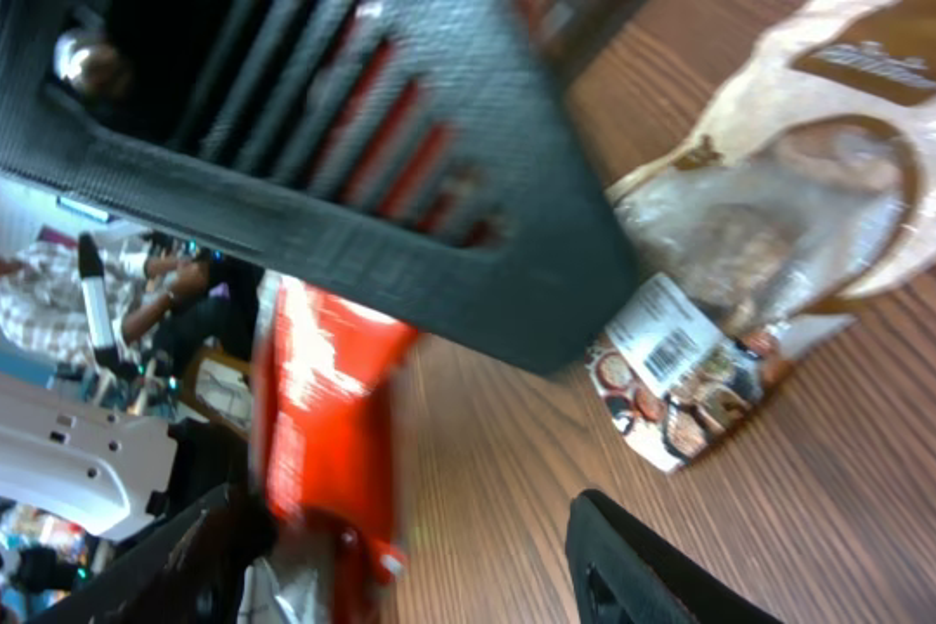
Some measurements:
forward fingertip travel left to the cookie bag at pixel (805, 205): 15.6 centimetres
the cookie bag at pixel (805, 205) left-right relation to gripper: Right
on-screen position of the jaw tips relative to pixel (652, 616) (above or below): Above
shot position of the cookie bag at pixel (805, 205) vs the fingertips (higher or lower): Higher
